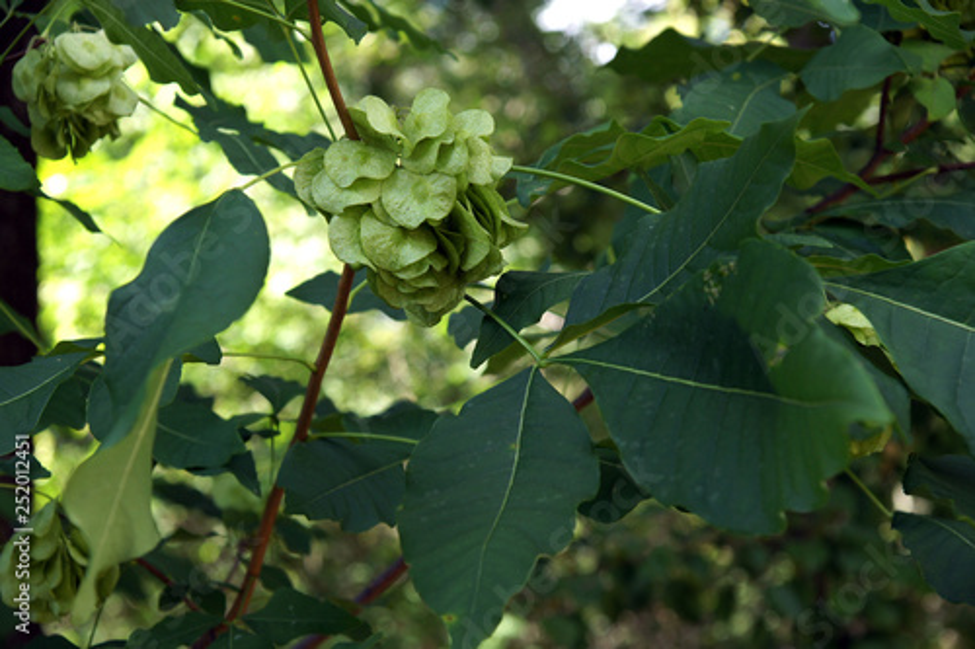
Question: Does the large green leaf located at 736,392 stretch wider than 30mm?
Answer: Yes

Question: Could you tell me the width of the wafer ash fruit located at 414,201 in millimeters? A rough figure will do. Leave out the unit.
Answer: 60

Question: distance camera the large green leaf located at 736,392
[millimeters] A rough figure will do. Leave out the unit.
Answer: 375

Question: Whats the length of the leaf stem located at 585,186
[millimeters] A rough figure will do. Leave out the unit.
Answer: 50

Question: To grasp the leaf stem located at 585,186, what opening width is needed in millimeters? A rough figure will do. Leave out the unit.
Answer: 2

